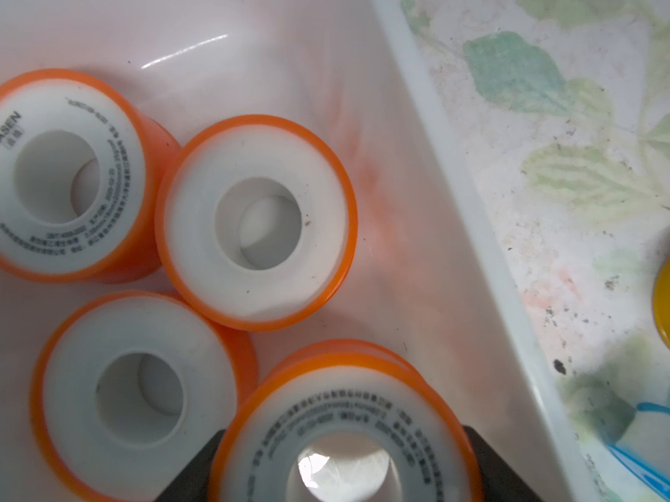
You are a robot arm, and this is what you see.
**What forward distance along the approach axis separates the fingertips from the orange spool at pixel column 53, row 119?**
About 0.048 metres.

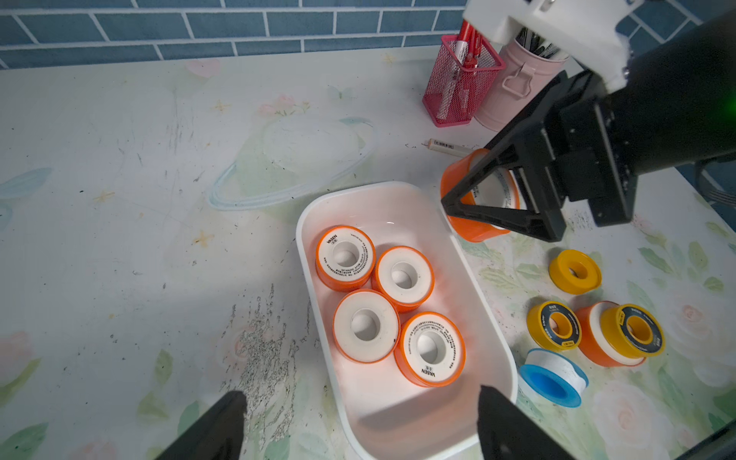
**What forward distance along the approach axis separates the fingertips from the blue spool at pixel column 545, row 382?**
About 0.119 metres.

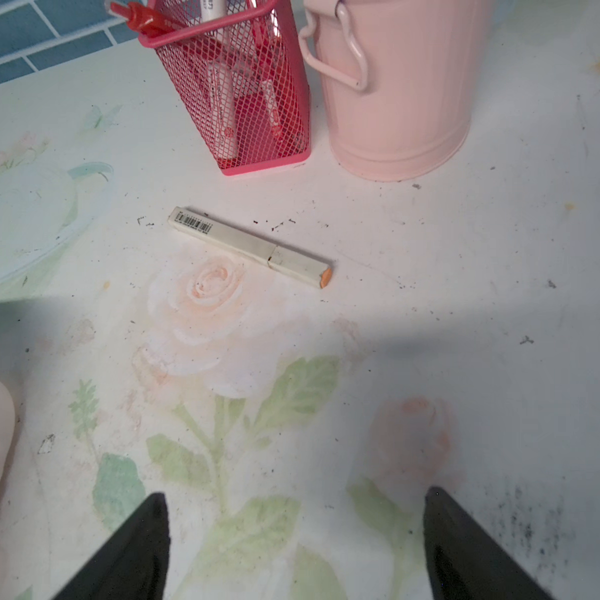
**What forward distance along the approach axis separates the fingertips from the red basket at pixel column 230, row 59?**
About 0.168 metres.

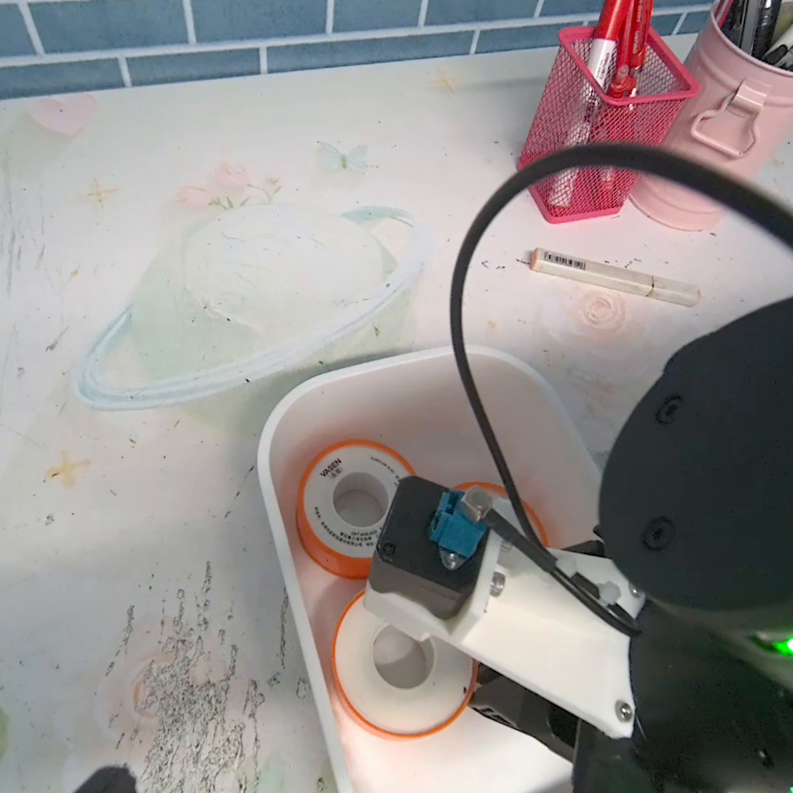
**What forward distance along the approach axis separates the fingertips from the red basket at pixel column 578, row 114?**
About 0.392 metres.

